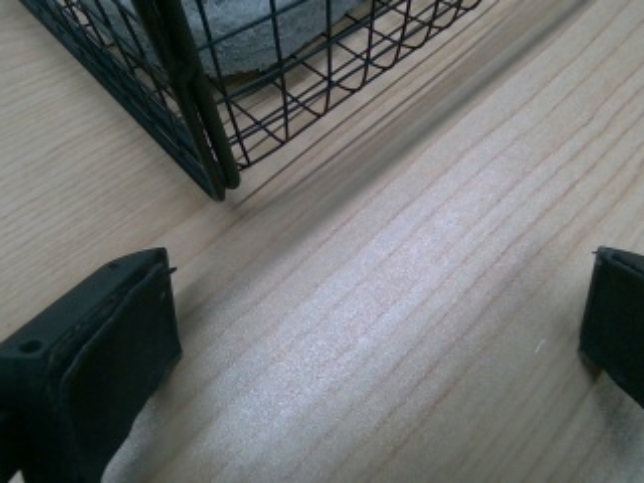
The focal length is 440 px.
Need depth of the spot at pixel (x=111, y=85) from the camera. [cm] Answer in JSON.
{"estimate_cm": 13.0}

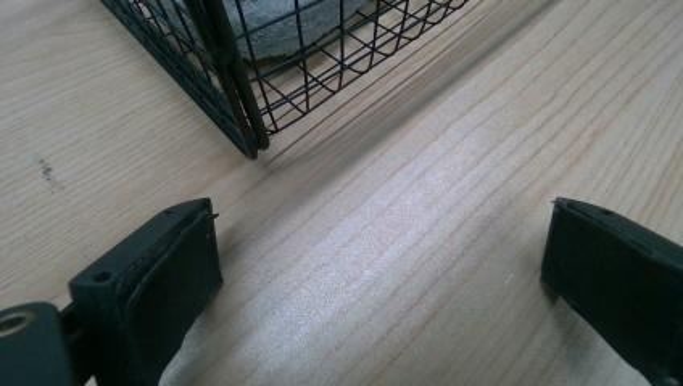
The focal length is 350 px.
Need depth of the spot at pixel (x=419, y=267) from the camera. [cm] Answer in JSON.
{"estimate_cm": 9.9}

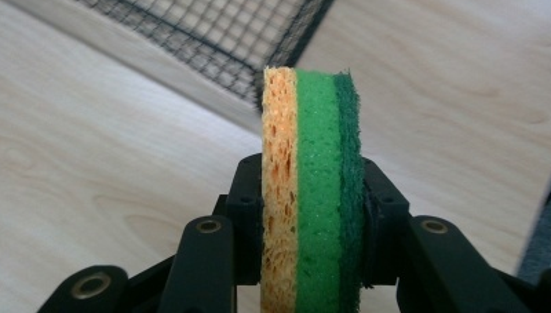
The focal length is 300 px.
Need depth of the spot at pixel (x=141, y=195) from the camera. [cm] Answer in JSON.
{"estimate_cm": 22.0}

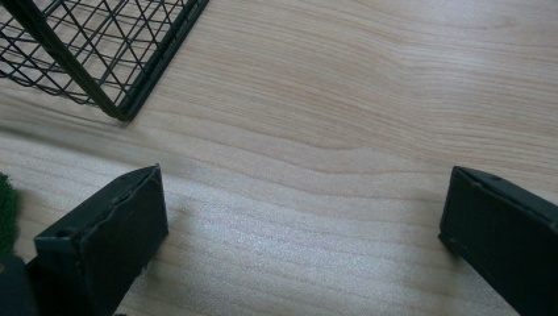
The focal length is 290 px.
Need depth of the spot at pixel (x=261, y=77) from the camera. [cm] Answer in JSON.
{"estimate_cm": 12.6}

